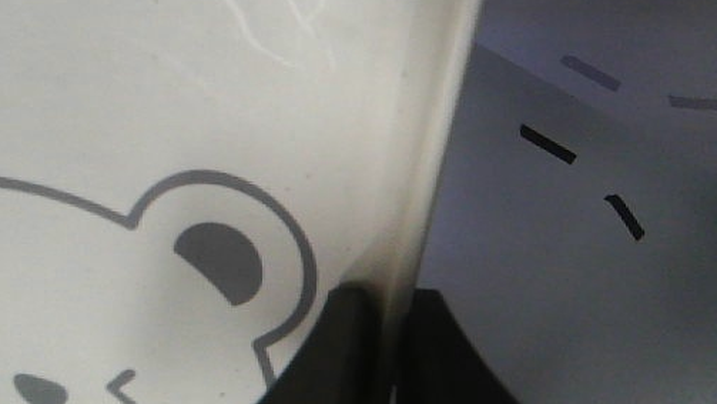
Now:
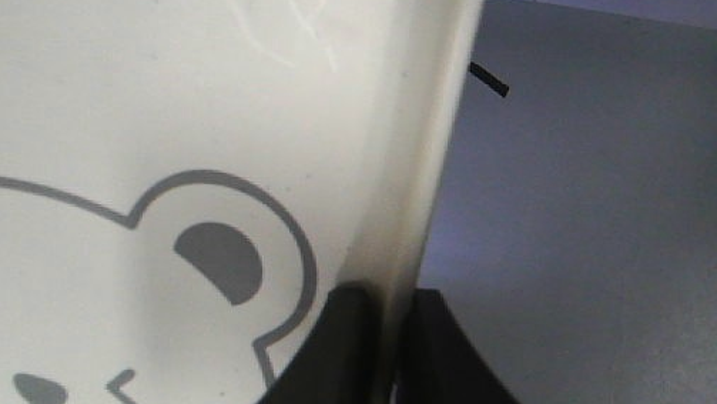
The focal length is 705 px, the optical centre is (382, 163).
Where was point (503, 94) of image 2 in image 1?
[640, 239]
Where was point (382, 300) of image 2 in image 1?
on the gripper
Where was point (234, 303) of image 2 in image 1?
moved
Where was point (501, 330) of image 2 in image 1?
out of view
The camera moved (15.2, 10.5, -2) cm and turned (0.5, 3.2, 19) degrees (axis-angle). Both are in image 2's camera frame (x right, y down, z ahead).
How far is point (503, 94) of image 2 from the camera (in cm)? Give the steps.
Match in image 1: (640, 239)
Lens distortion: small
Corrected for the turn = (640, 239) rotated by (-0.5, -3.2, -19) degrees = (608, 163)
Shift in x = 608 − 503 = 105 px
Pixels from centre = 608 − 382 = 226 px
Depth = (focal length × move right − pixels from centre × move ahead) ÷ shift = (705 × 15.2 − 226 × (-2)) ÷ 105 = (10716 − (-452)) ÷ 105 = 11168 ÷ 105 = 106.4 cm
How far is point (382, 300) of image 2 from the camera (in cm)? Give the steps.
Match in image 1: it moves with the camera, so can't triangulate
Depth ≈ 12.2 cm
